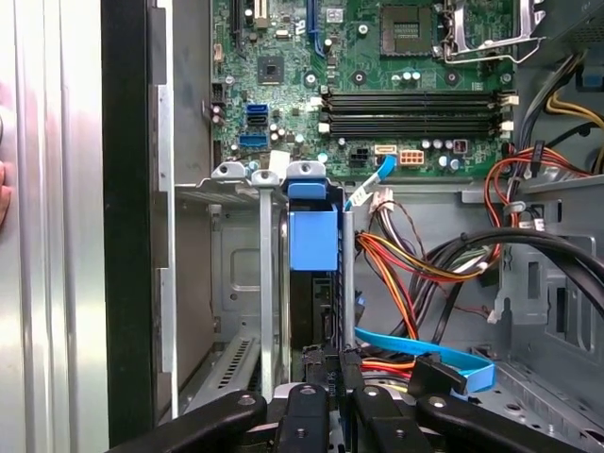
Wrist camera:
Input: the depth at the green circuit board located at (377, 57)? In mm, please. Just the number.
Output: 302
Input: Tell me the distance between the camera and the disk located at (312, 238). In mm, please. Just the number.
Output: 166
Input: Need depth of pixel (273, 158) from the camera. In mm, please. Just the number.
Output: 257
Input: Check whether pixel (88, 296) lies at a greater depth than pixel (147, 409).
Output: Yes
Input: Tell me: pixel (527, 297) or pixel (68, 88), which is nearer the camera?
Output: pixel (527, 297)
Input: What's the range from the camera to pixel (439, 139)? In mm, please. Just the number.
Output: 300
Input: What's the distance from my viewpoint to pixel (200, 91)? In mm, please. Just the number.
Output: 280
